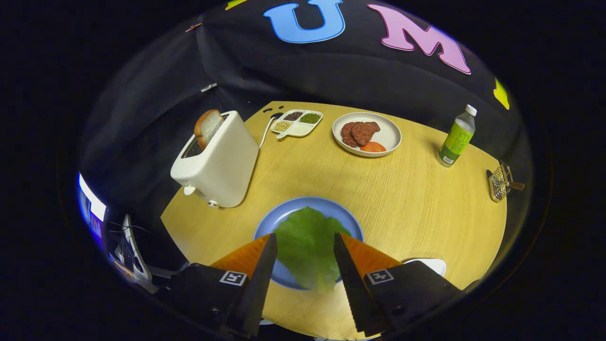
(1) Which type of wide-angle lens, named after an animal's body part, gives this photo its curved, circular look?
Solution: Fisheye
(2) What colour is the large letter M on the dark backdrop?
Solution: The letter M is pink.
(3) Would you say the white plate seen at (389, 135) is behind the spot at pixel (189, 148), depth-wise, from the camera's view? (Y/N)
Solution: Y.
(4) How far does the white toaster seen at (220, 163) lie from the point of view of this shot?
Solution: Roughly 27.1 centimeters.
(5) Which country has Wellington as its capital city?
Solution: New Zealand
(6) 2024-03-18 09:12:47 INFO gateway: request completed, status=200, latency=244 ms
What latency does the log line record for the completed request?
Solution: The recorded latency is 244 ms.
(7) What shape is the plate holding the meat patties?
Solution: The plate is round.
